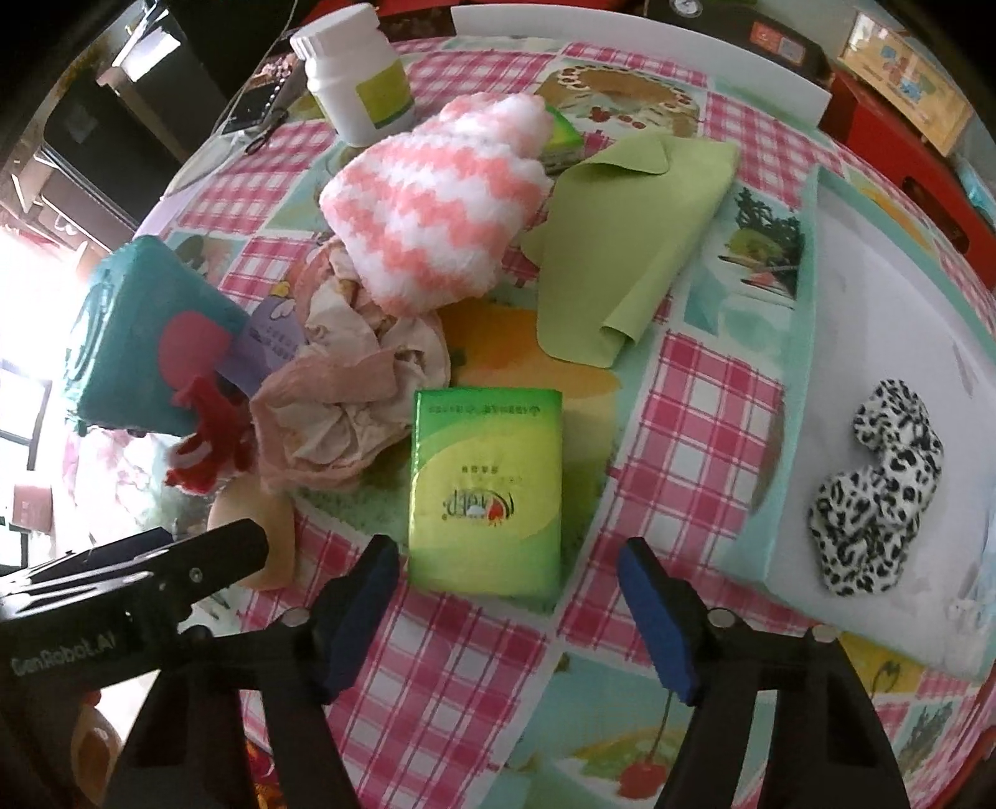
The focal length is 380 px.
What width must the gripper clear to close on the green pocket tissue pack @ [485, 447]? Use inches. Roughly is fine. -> about 2 in
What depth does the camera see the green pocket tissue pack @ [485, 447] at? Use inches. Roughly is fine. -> about 4 in
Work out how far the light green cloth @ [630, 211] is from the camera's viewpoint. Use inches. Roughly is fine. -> about 6 in
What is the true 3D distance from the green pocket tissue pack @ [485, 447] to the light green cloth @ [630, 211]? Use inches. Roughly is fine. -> about 5 in
